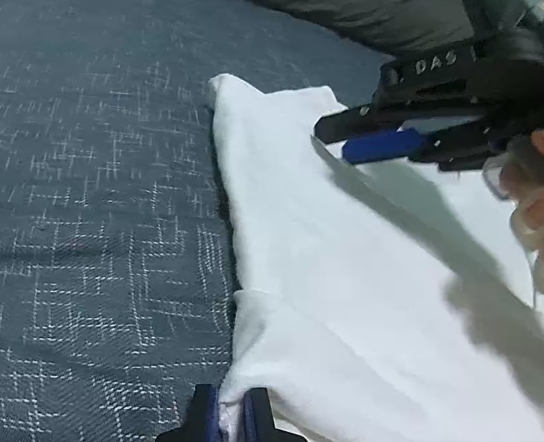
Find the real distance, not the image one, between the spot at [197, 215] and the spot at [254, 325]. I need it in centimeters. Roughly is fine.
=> roughly 7 centimeters
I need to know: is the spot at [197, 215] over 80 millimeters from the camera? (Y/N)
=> Y
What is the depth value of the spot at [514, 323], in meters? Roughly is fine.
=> roughly 0.24 meters
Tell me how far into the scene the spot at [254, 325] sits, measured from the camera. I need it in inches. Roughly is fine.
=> roughly 6 inches
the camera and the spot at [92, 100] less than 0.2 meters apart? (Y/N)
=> N
